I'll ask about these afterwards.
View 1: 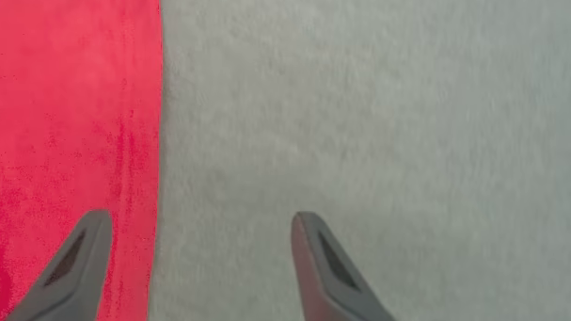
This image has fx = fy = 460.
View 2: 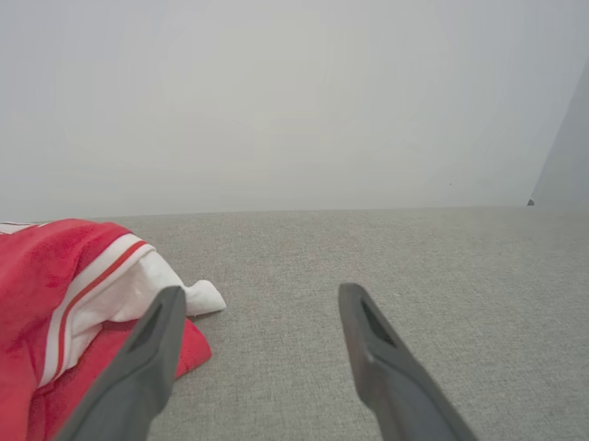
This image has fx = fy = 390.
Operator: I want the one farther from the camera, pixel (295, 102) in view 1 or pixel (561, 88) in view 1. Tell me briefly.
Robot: I'd go with pixel (561, 88) in view 1.
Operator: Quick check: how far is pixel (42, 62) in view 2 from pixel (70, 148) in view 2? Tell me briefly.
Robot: Around 117 millimeters, point to point.
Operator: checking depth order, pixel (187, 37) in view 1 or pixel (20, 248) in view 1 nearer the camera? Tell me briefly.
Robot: That would be pixel (20, 248) in view 1.
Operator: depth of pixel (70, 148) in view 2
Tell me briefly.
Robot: About 555 millimeters from the camera.
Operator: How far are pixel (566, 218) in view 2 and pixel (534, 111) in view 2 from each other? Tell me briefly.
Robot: Close to 313 millimeters.
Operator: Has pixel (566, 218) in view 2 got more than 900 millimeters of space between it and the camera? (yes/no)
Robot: no
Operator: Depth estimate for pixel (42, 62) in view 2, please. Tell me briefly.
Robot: Looks like 503 millimeters.
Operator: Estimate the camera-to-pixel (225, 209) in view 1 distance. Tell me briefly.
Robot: About 207 millimeters.
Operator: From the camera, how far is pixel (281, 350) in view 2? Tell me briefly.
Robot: Roughly 242 millimeters.
